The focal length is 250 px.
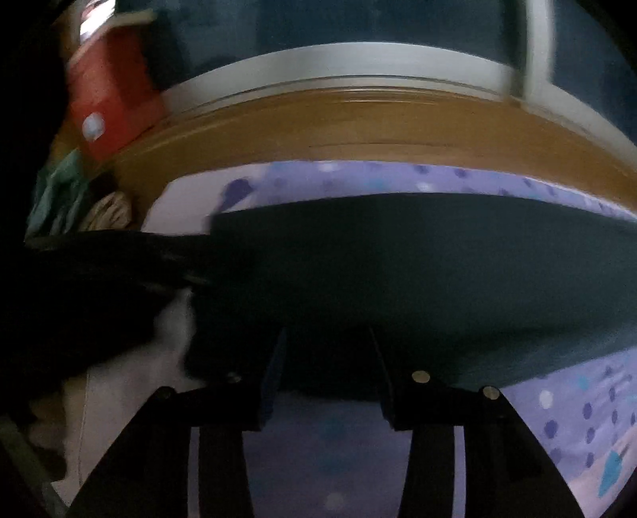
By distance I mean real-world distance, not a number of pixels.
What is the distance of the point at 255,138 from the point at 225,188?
0.185 ft

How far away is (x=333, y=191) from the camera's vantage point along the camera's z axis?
181mm

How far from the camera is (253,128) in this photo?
198 mm

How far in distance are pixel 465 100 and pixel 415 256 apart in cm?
15.9

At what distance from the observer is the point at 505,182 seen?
170 mm

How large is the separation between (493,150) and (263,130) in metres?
0.23

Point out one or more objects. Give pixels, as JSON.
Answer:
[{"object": "red box", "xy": [111, 99]}]

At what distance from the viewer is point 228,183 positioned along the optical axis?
0.696 feet

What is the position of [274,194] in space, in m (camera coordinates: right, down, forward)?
(-0.036, -0.057, 0.189)

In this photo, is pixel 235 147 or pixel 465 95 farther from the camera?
pixel 235 147

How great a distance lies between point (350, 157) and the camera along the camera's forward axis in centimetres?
21.1

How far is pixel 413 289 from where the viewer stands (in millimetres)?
121

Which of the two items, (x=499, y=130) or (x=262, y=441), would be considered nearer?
(x=262, y=441)

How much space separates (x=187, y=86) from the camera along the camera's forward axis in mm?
256

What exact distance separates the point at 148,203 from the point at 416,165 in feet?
1.10

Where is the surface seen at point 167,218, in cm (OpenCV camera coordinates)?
(-14.7, -4.6, 20.0)

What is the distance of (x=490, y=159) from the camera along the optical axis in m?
0.18

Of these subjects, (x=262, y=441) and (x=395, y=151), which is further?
(x=395, y=151)
